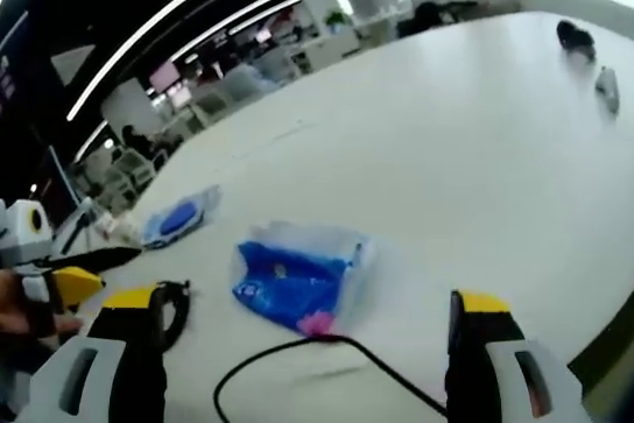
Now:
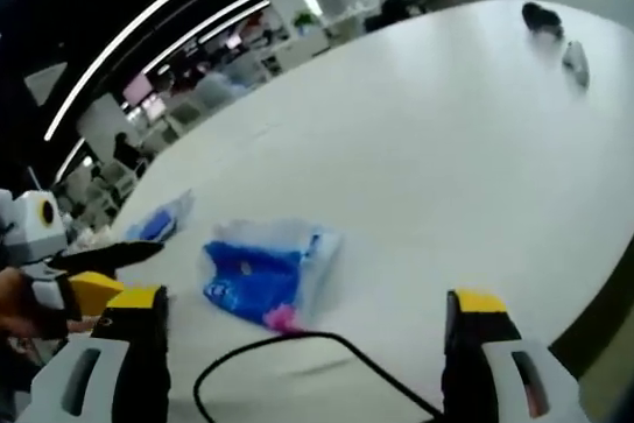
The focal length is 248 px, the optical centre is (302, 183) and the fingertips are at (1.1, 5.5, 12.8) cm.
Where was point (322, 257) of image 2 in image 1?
[363, 267]
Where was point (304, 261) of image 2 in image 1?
[348, 271]
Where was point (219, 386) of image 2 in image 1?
[239, 388]
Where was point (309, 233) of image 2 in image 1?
[352, 242]
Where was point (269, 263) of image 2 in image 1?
[307, 269]
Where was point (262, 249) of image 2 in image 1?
[301, 254]
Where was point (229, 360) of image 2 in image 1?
[252, 363]
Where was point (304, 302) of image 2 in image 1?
[344, 310]
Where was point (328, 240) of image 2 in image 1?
[369, 249]
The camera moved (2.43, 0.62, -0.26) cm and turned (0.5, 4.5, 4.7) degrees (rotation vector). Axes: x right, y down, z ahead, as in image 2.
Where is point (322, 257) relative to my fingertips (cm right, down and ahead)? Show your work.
Same point in image 1: (363, 267)
Lens distortion: too large to triangulate
Depth ≈ 20.0 cm
Right of the camera ≈ 1.6 cm
Down from the camera ≈ 6.2 cm
Offset = (right, down, depth) - fingertips = (1.6, 6.2, 20.0) - (1.1, 5.5, 12.8) = (0.5, 0.7, 7.2) cm
Between the fingers? no
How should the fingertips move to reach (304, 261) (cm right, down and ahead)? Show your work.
Same point in image 1: (348, 271)
Lens distortion: too large to triangulate
Depth ≈ 18.0 cm
Right of the camera = (x - centre x) × depth / focal length = (304 - 302) × 18.0 / 248 = 0.1 cm
Down from the camera = (y - centre y) × depth / focal length = (261 - 183) × 18.0 / 248 = 5.7 cm
Offset = (right, down, depth) - fingertips = (0.1, 5.7, 18.0) - (1.1, 5.5, 12.8) = (-1.0, 0.2, 5.2) cm
Between the fingers? no
